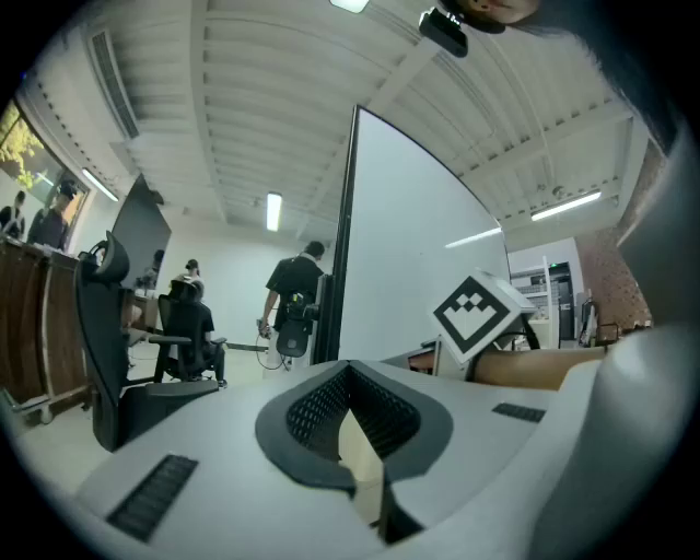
<question>depth check: the surface at x=288, y=270 beyond the surface at x=260, y=346? Write 1 for yes and 0 for no.</question>
<answer>0</answer>
<question>What's the depth of the surface at x=305, y=267 in this frame? Use feet. Reply in plain English.</question>
<answer>The depth is 4 feet.</answer>
<question>Distance of the surface at x=305, y=267 relative to the surface at x=260, y=346? Use feet. Reply in plain English.</question>
<answer>Roughly 9 feet.</answer>
<question>Distance of the surface at x=291, y=272 from the lens? Use feet. Reply in plain English.</question>
<answer>The camera is 4 feet from the surface at x=291, y=272.</answer>
<question>what is distance of the surface at x=284, y=279 to the camera
Use feet. Reply in plain English.</question>
<answer>Its depth is about 4 feet.</answer>
